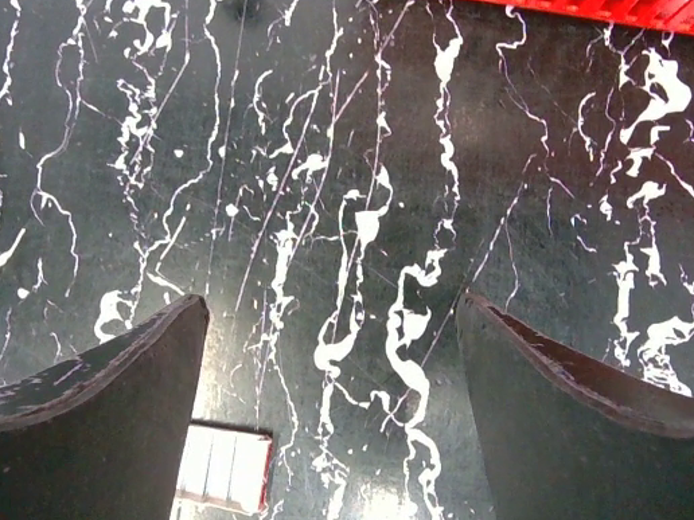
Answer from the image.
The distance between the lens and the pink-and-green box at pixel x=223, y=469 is 11.4in.
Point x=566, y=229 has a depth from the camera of 11.6in.
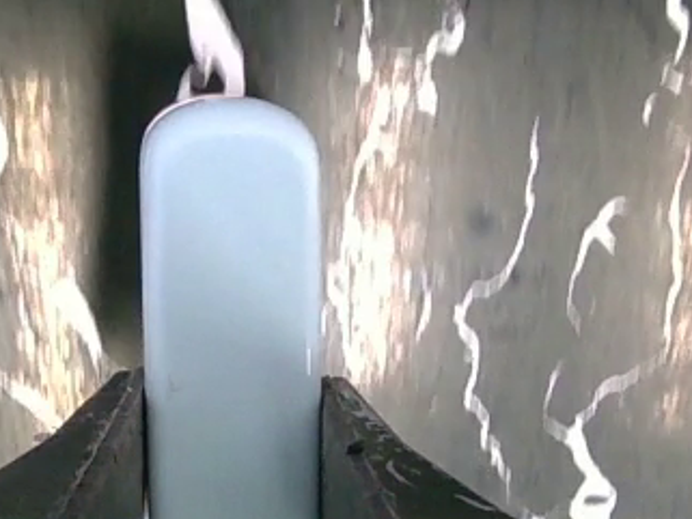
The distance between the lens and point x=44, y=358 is 6.6in.
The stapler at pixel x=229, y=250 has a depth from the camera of 4.8in.
